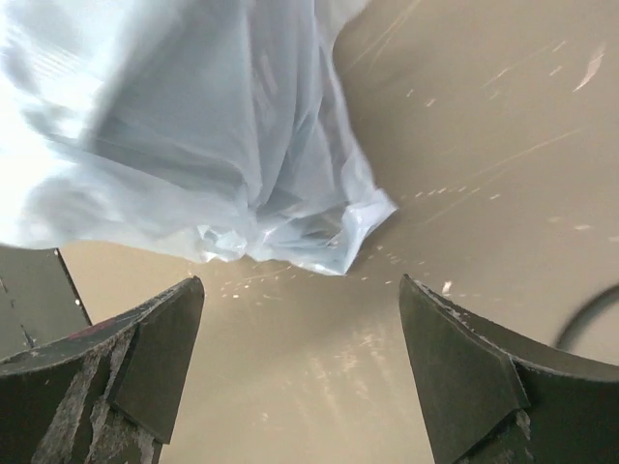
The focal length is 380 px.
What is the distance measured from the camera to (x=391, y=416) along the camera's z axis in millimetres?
325

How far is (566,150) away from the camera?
1.029 ft

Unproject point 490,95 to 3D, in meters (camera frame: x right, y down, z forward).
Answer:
(0.155, -0.120, 0.322)

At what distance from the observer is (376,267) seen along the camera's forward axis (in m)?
0.330

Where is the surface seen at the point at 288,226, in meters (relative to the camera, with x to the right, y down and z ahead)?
(-0.016, -0.007, 0.300)

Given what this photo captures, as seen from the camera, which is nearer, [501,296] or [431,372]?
[431,372]

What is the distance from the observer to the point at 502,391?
73mm

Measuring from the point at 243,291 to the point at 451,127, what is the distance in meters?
0.233

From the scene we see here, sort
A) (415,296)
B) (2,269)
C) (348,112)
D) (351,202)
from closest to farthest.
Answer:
(415,296)
(351,202)
(348,112)
(2,269)

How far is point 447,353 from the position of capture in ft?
0.328

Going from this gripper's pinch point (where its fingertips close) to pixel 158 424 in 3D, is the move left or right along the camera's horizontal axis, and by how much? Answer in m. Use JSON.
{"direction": "left", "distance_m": 0.039}

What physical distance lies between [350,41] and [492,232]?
0.209 meters

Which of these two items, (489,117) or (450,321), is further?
(489,117)

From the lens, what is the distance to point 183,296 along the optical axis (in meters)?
0.125

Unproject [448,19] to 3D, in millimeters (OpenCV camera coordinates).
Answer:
(121, -188, 328)

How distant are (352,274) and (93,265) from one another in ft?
0.809

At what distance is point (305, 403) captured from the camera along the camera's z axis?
335 millimetres

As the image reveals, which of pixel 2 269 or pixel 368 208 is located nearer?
pixel 368 208

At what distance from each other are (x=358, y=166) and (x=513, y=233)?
0.466ft

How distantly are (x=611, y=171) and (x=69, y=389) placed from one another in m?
0.388

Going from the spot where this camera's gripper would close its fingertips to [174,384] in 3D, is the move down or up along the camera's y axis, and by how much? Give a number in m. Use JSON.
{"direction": "down", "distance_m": 0.027}

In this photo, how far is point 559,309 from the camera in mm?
311

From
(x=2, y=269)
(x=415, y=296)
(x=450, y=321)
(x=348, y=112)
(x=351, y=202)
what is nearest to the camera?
(x=450, y=321)

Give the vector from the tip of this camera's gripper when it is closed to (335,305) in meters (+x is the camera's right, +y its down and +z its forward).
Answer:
(0.026, 0.042, 0.184)

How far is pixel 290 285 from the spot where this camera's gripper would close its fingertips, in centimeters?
19.2

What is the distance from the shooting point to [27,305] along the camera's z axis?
1.191 feet
